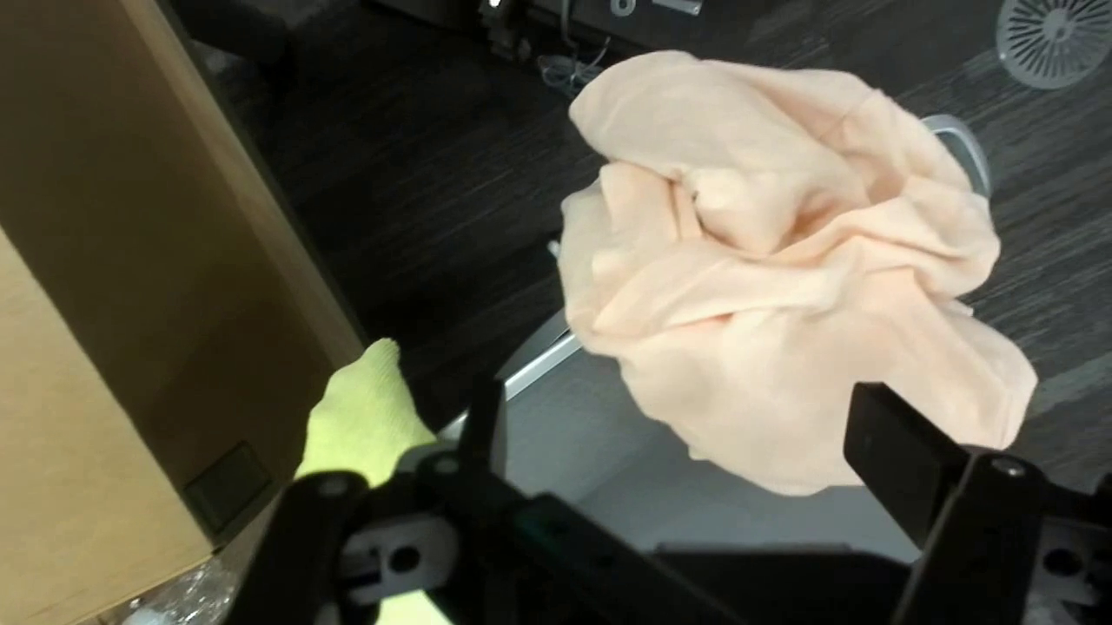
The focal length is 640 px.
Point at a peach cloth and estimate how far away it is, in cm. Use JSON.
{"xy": [799, 286], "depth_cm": 20.9}
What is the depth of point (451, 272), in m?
1.350
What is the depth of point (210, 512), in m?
0.406
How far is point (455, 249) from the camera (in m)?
1.340
